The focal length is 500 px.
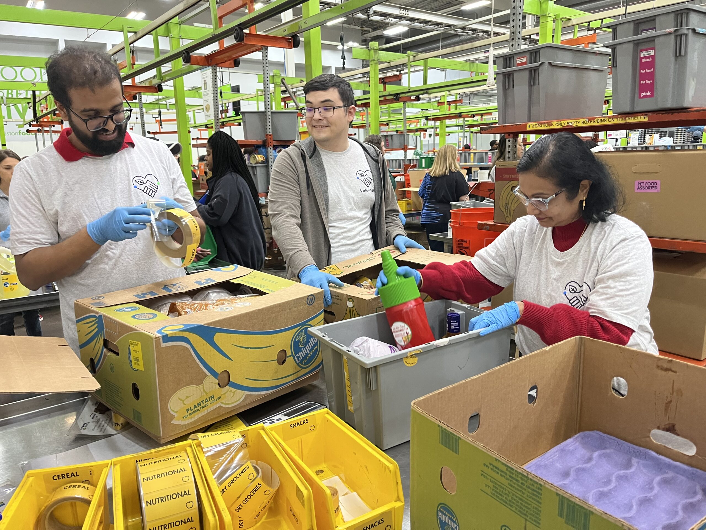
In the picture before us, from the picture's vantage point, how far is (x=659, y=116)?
6.82ft

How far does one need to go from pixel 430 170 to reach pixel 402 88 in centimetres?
282

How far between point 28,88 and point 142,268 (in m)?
8.73

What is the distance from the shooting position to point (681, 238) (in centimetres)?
198

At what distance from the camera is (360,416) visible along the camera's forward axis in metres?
1.20

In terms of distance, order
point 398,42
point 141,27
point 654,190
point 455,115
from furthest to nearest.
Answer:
point 455,115 → point 398,42 → point 141,27 → point 654,190

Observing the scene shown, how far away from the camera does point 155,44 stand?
18.0ft

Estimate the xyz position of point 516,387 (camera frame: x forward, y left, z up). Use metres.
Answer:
(1.01, -0.33, -0.25)

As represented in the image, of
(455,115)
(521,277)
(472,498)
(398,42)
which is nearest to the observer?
(472,498)

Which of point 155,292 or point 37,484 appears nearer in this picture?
point 37,484

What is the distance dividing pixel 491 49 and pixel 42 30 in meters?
10.9

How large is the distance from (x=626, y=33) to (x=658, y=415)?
1.84 m

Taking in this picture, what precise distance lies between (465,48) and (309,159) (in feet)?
19.3

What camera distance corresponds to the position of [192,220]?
142 cm

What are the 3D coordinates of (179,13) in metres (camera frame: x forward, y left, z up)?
(4.07, 1.42, 2.06)

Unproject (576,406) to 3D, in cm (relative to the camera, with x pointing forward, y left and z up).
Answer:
(119, -54, -34)

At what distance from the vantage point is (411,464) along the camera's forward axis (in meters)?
0.77

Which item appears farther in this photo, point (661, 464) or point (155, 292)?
point (155, 292)

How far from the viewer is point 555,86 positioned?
2.48m

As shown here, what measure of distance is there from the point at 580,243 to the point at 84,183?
154cm

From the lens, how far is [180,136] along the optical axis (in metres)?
6.68

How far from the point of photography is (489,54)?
158 inches

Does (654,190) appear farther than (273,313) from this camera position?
Yes
